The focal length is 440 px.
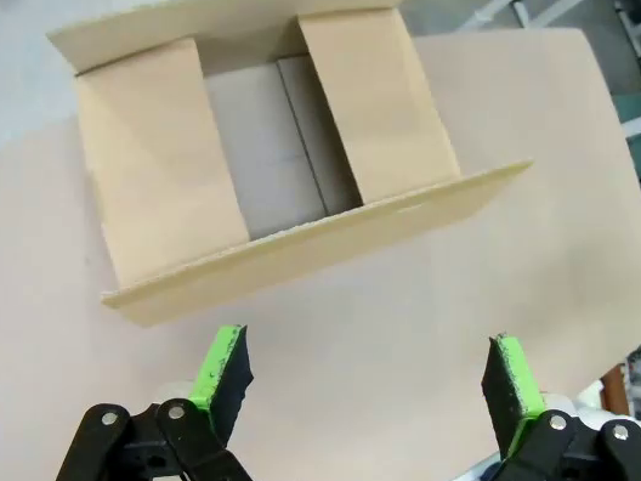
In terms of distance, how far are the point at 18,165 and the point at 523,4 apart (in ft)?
6.784

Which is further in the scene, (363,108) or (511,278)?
(511,278)

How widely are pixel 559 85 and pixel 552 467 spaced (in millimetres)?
810

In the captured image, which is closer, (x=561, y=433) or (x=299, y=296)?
(x=561, y=433)

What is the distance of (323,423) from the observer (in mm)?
520

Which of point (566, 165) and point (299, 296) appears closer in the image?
point (299, 296)

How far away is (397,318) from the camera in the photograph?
1.840ft

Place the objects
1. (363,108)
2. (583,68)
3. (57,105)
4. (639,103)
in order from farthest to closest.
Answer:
1. (639,103)
2. (57,105)
3. (583,68)
4. (363,108)

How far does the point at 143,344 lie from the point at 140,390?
0.179 feet

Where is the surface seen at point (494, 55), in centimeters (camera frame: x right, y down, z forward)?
(29.2, -31.2, 65.6)

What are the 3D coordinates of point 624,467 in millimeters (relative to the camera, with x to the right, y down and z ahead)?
(67, 51, 72)

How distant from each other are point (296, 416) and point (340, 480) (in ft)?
0.375

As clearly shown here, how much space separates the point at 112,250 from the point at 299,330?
0.245m

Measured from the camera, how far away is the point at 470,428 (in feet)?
1.921

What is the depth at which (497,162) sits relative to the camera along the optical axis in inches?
24.94

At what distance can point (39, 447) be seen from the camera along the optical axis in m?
0.407

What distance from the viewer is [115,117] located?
365 mm

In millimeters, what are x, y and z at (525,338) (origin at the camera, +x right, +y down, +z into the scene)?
(320, 155, 628)

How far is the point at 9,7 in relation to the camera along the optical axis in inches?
45.38

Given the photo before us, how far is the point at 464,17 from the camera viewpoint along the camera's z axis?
1685 millimetres

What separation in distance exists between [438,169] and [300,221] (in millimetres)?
172

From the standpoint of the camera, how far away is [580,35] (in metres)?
0.743

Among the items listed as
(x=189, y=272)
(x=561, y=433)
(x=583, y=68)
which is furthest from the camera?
(x=583, y=68)
